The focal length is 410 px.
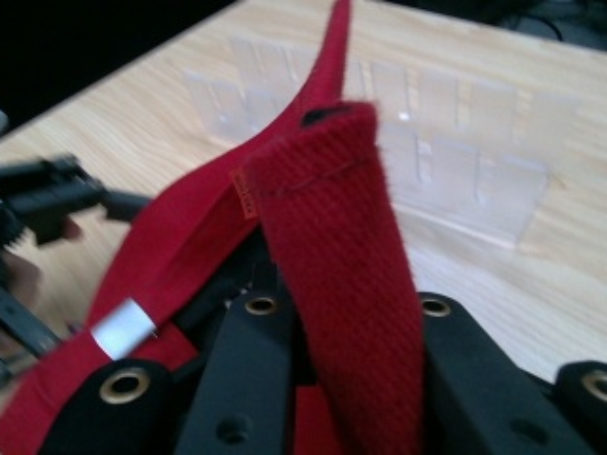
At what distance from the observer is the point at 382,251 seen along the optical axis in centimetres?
6.1

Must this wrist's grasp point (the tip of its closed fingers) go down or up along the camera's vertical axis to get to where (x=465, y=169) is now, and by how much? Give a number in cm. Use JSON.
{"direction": "up", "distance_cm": 4.2}

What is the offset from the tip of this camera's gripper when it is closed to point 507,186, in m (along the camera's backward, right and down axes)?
(-0.131, 0.114, -0.030)

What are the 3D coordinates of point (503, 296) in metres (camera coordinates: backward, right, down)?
(-0.255, 0.122, 0.042)

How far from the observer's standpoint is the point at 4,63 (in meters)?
0.582

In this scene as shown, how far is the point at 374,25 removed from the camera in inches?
18.77

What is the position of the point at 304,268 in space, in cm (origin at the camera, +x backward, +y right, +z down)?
(-6.2, 0.0, 0.6)

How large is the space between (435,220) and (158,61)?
0.405 m

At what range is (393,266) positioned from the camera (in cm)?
6.3

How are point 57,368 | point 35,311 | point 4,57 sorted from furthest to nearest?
1. point 4,57
2. point 35,311
3. point 57,368

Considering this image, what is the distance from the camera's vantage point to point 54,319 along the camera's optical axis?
0.979 ft

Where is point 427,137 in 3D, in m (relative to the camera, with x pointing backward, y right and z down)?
(-0.253, 0.075, -0.055)

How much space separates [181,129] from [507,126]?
0.295 meters

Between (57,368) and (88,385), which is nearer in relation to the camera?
(88,385)

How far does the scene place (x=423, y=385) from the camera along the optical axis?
0.069 meters

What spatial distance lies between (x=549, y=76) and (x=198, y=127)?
329mm

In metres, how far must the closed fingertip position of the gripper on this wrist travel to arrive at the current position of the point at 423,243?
0.190

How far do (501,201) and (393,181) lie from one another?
0.243 feet

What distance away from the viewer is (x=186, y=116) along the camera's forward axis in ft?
1.400

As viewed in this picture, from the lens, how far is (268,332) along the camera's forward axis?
73 millimetres

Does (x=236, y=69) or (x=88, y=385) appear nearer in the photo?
(x=88, y=385)

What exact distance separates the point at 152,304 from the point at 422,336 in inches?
4.59

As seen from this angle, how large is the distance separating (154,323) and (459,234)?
0.215 m

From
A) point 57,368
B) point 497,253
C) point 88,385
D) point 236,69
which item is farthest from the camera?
point 236,69

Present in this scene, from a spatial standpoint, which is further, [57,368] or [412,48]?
[412,48]

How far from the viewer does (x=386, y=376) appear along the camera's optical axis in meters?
0.065

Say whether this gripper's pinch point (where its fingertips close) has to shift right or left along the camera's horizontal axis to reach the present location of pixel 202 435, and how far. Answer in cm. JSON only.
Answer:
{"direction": "left", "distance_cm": 1.7}
